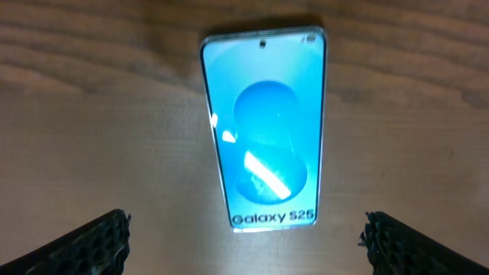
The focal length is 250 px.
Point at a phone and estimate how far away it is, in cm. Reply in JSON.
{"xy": [263, 65], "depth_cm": 13.8}
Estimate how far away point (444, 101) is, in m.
0.16
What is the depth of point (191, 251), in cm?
21.7
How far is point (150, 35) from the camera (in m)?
0.14
